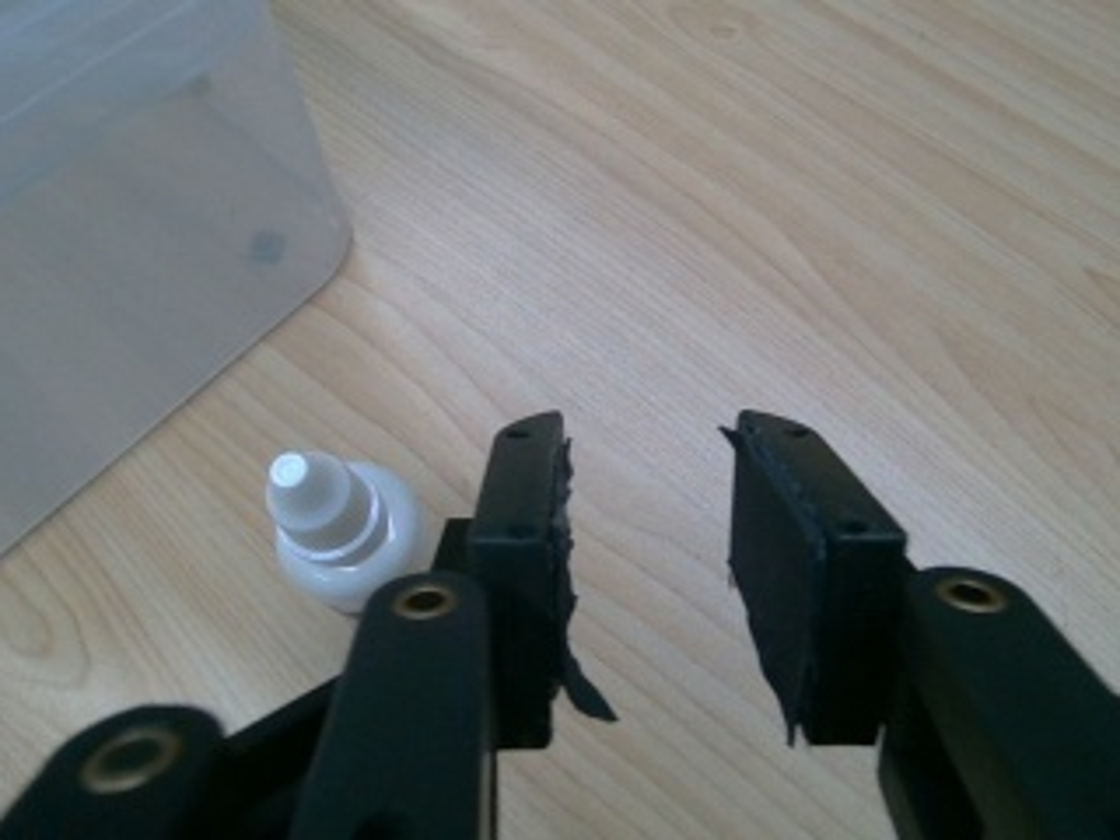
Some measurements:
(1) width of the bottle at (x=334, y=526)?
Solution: I'd say 3.0 cm.
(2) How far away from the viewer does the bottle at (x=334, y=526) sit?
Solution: It's about 13.9 cm away.
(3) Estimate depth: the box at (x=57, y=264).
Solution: Maybe 16.1 cm.
